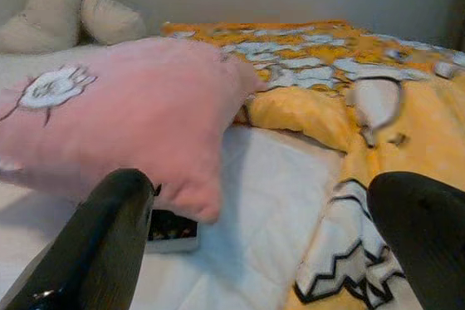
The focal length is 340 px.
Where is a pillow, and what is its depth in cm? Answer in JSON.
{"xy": [150, 106], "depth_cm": 32.3}
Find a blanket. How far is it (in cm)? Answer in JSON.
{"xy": [394, 102], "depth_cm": 43.3}
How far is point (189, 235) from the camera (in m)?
0.335
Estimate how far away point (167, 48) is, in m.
0.438
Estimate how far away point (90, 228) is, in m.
0.066
